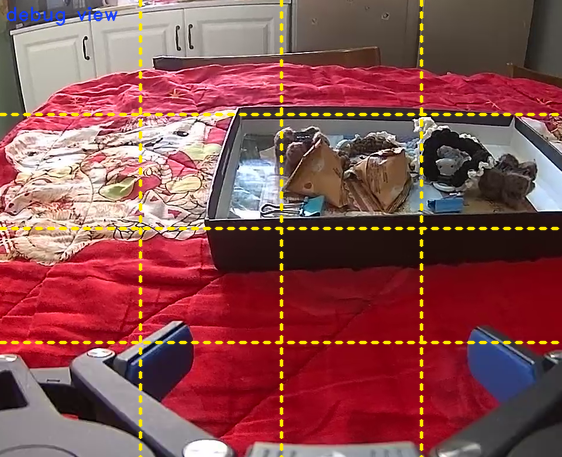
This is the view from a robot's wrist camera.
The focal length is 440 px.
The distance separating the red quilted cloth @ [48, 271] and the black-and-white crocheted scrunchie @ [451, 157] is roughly 13.9 inches.
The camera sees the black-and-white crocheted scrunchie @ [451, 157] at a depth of 14.7 inches.
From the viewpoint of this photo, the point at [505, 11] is 51.9 inches away.
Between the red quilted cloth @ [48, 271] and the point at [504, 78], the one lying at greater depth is the point at [504, 78].
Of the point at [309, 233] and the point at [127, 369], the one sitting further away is the point at [309, 233].
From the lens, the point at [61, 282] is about 11.0 inches away.
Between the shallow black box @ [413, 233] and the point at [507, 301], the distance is 3.1 inches.
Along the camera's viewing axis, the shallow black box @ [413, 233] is 10.7 inches out.
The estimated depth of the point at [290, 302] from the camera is 10.4 inches.
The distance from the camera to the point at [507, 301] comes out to 9.9 inches.
